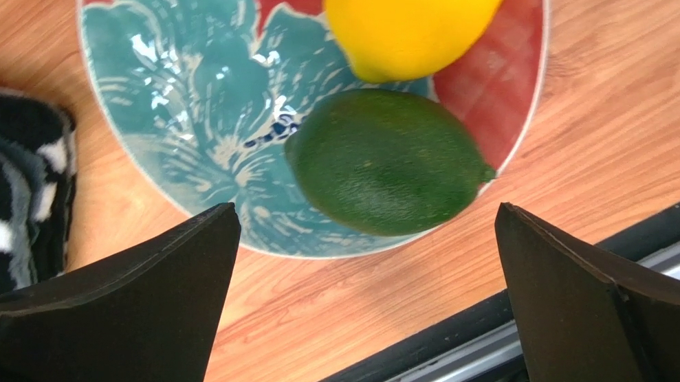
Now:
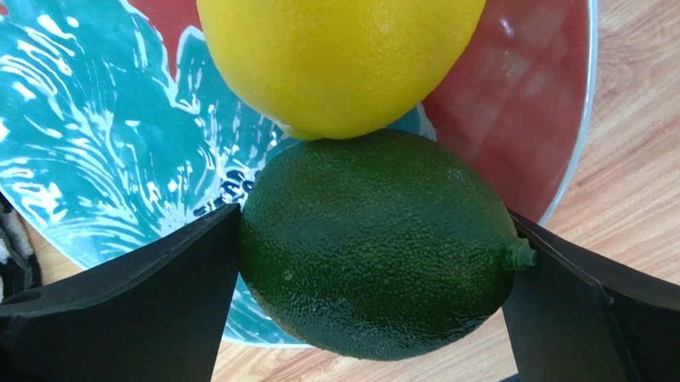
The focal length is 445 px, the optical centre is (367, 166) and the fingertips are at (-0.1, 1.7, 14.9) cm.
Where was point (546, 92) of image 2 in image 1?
[514, 79]
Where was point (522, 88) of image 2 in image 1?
[499, 76]
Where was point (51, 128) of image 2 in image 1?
[150, 60]
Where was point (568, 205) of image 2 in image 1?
[514, 171]
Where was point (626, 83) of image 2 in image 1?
[558, 89]
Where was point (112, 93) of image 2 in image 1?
[206, 41]
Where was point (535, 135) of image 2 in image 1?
[505, 106]
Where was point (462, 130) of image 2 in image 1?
[457, 101]
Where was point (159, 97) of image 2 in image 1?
[242, 50]
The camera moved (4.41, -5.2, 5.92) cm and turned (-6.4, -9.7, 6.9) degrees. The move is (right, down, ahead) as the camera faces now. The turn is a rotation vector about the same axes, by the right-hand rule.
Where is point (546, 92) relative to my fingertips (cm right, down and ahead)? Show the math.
Same point in image 1: (514, 79)
Lens distortion: small
Corrected for the turn = (514, 79) rotated by (6.4, 9.7, -6.9) degrees = (593, -7)
Parallax in y = -7 - 92 = -99 px
Pixels from centre = -7 - 166 = -173 px
Depth = (focal length × move down - pixels from centre × move ahead) / parallax = (445 × (-5.2) - (-173) × 5.92) / (-99) = (-2314 - (-1024.16)) / (-99) = -1289.84 / (-99) = 13.0 cm
Right of the camera = (x - centre x) × depth / focal length = (546 - 367) × 13.0 / 445 = 5.2 cm
Down from the camera = (y - centre y) × depth / focal length = (92 - 166) × 13.0 / 445 = -2.2 cm
Offset = (right, down, depth) - fingertips = (5.2, -2.2, 13.0) - (-0.1, 1.7, 14.9) = (5.3, -3.9, -1.9) cm
If I closed now, would that point be between the fingertips? no
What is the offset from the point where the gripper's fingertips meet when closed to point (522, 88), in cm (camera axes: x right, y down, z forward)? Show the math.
Same point in image 1: (499, 76)
Lens distortion: small
Corrected for the turn = (499, 76) rotated by (6.4, 9.7, -6.9) degrees = (576, -7)
Parallax in y = -7 - 88 = -95 px
Pixels from centre = -7 - 166 = -173 px
Depth = (focal length × move down - pixels from centre × move ahead) / parallax = (445 × (-5.2) - (-173) × 5.92) / (-95) = (-2314 - (-1024.16)) / (-95) = -1289.84 / (-95) = 13.6 cm
Right of the camera = (x - centre x) × depth / focal length = (522 - 367) × 13.6 / 445 = 4.7 cm
Down from the camera = (y - centre y) × depth / focal length = (88 - 166) × 13.6 / 445 = -2.4 cm
Offset = (right, down, depth) - fingertips = (4.7, -2.4, 13.6) - (-0.1, 1.7, 14.9) = (4.8, -4.1, -1.3) cm
If I closed now, would that point be between the fingertips? no
